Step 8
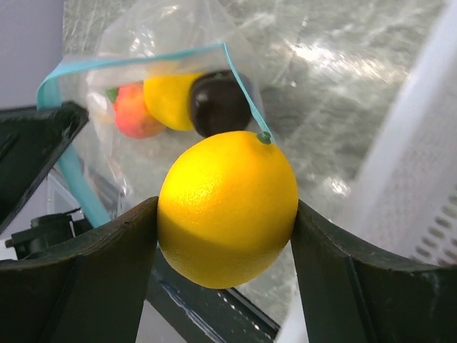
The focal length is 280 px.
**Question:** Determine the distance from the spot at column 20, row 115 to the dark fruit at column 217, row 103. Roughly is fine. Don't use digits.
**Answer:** fourteen centimetres

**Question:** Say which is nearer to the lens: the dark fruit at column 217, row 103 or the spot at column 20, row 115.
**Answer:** the spot at column 20, row 115

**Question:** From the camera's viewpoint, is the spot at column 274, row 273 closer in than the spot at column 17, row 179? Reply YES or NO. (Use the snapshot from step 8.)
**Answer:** NO

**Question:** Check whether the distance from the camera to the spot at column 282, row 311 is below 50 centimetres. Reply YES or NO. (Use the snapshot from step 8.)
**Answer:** YES

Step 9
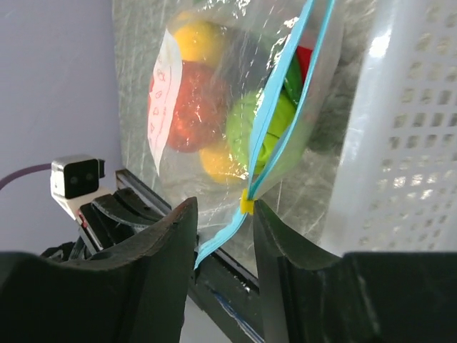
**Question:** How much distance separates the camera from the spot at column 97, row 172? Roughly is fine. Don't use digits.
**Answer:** thirty-two centimetres

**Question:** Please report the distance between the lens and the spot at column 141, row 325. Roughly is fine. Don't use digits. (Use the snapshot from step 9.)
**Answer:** seven centimetres

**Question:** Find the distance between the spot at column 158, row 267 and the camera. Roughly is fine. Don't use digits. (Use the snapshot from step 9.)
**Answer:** eight centimetres

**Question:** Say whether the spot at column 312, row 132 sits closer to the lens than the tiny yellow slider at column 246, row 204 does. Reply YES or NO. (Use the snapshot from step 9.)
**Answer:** NO

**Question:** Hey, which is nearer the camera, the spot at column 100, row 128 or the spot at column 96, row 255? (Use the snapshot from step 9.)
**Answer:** the spot at column 96, row 255

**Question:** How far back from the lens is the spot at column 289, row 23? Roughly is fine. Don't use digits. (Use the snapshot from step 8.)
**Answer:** twenty-seven centimetres

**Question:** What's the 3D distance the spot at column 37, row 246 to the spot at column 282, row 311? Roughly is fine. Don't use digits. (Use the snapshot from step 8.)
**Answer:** thirty-four centimetres

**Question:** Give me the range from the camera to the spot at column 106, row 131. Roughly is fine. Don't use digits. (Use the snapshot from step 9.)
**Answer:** sixty-eight centimetres

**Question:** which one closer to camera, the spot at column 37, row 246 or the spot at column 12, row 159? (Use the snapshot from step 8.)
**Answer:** the spot at column 12, row 159

